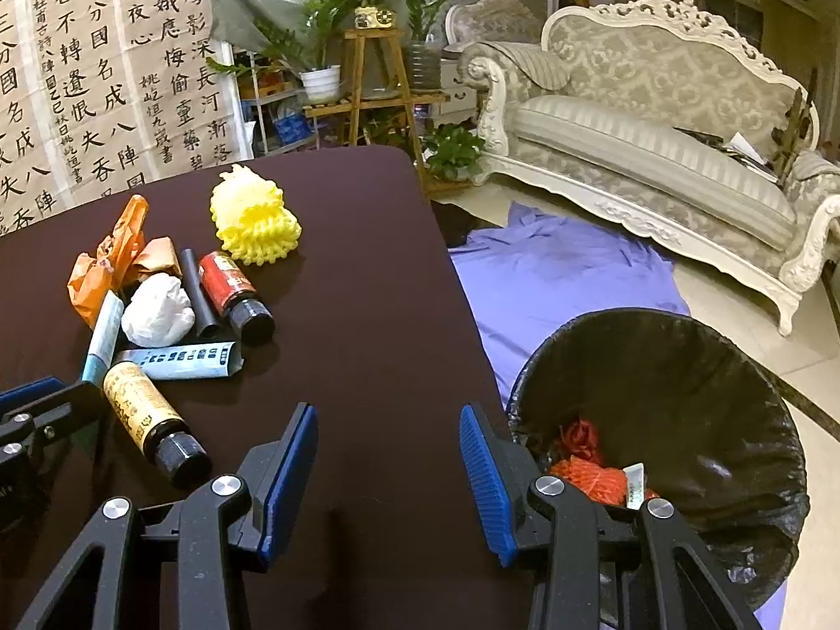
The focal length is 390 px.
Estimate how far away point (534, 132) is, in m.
1.373
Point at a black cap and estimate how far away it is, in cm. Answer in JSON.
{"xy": [251, 322], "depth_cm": 17.3}
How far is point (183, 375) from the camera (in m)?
0.159
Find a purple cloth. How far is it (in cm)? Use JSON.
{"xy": [542, 271], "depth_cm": 121.3}
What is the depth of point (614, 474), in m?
0.299
